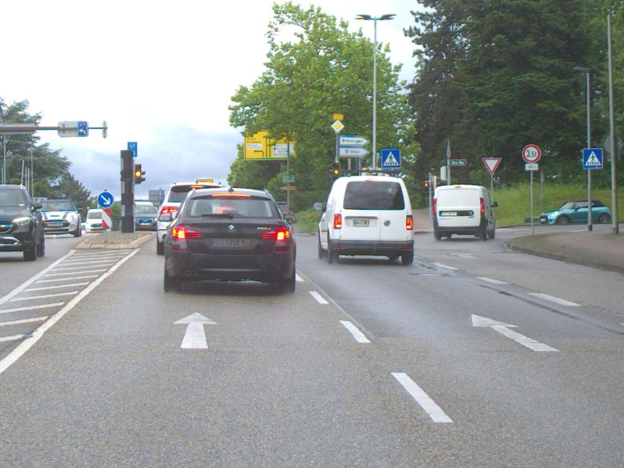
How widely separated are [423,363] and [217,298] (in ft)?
31.0

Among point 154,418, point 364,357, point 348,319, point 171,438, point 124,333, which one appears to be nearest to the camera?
point 171,438

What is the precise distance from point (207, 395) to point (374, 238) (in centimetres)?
2348

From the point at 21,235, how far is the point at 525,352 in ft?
74.1

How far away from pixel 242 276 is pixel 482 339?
6370 millimetres

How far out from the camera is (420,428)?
38.1ft

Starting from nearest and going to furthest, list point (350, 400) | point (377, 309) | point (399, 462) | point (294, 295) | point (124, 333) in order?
point (399, 462) < point (350, 400) < point (124, 333) < point (377, 309) < point (294, 295)

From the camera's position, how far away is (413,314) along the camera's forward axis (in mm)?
22260

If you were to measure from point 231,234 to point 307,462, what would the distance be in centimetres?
1437

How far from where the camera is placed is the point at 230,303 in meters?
24.0

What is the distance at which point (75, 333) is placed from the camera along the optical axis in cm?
1846

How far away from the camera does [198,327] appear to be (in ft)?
64.5

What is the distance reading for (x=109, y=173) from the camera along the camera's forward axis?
4624 cm

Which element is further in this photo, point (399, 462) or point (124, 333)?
point (124, 333)

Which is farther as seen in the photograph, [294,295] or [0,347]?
[294,295]

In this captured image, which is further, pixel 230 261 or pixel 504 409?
pixel 230 261

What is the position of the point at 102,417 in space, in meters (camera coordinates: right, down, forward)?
(-1.38, 1.20, 12.07)

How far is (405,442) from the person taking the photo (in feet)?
36.0

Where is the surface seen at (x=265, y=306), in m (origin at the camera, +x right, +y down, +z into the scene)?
(-0.59, 0.92, 23.43)

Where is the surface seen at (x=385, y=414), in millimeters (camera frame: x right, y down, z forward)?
(484, 1184, 12208)

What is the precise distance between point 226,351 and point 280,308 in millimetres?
6233

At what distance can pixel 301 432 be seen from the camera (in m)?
11.3

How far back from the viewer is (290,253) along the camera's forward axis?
24558 millimetres
